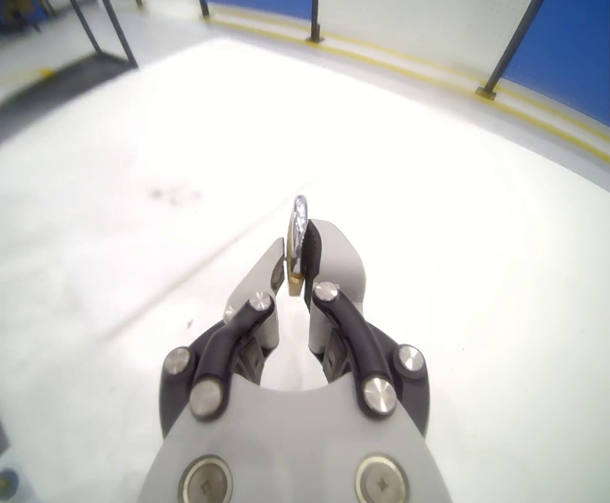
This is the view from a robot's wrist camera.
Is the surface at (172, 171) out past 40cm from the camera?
Nope.
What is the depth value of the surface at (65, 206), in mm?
It's 256mm away.
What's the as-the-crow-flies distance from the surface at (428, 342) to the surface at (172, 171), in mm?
About 331mm.
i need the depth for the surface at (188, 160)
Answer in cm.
Close to 29.3cm.
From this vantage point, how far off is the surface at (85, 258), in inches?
It's about 8.7in away.
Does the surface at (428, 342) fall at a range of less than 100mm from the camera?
Nope.
